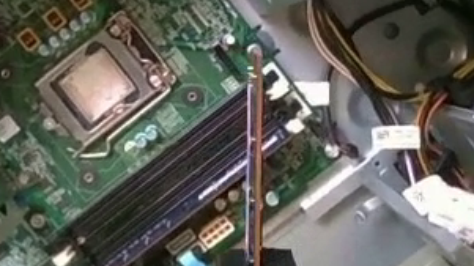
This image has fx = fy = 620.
(1) Centring the motherboard @ <22, 114> horizontally in the frame: does it need to travel right or left?
Solution: right
(2) Which way across the photo must the motherboard @ <22, 114> be dragged so that it reaches the square processor socket? Answer right or left.
Solution: right
(3) Is the square processor socket under 0.05 m across? Answer yes or no.
Solution: no
